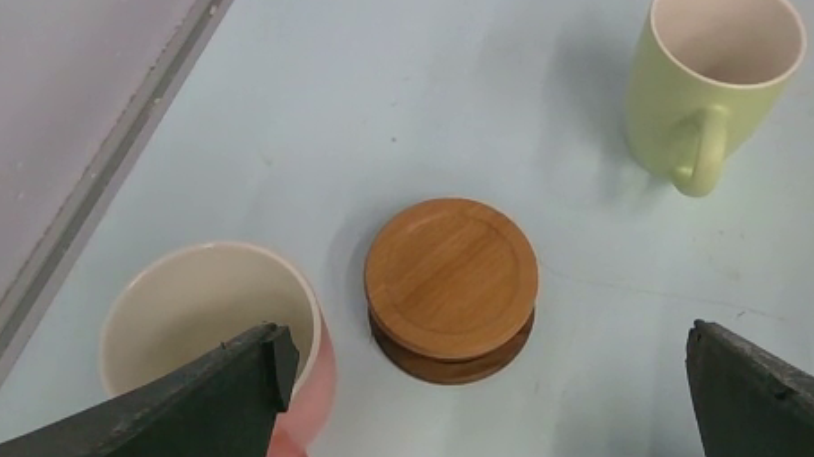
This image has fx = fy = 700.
Question: Which one, the pink mug at 205,293 or the yellow-green mug at 723,36, is not the rightmost of the two?
Answer: The pink mug

Question: If the image is cropped to the columns between its left edge and the pink mug at 205,293's center, is the yellow-green mug at 723,36's center inside the crop?
Answer: No

Question: If the items were listed from top to bottom as they appear in the image, would the pink mug at 205,293 come before the yellow-green mug at 723,36?
Answer: No

